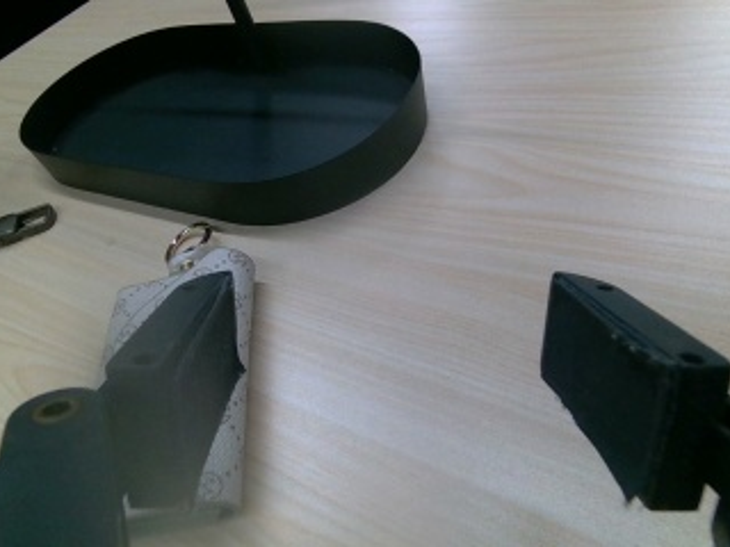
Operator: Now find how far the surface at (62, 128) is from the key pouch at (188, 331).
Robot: I'd say 37.6 centimeters.
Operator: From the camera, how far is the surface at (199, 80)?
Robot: Around 37.5 centimeters.
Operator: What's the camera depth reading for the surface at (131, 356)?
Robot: Depth: 7.1 centimeters.
